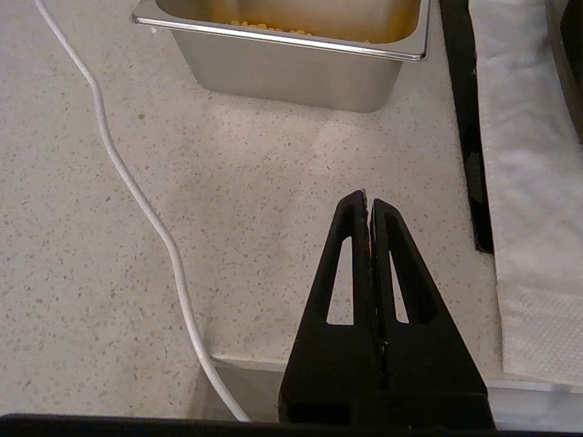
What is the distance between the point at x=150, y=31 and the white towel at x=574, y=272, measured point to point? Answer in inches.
19.8 in
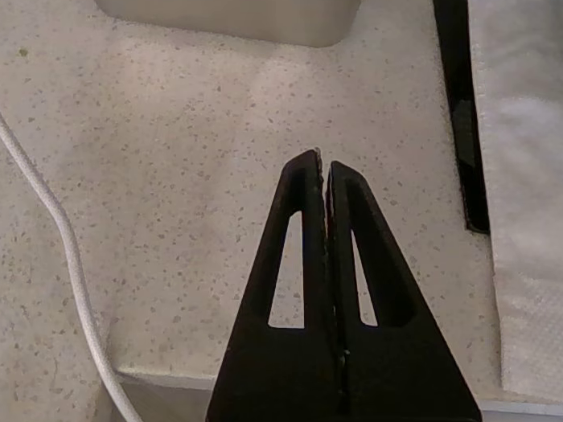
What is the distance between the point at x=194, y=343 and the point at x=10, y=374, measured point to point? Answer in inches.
3.7 in
